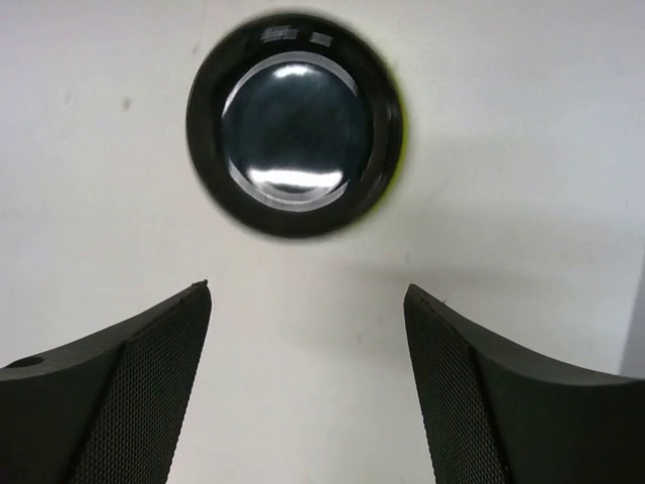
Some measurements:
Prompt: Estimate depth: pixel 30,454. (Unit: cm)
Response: 6.1cm

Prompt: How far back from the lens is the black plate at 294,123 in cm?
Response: 27.4cm

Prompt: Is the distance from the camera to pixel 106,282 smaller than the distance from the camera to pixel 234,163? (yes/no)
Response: No

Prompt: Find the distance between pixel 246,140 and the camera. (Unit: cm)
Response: 28.3cm

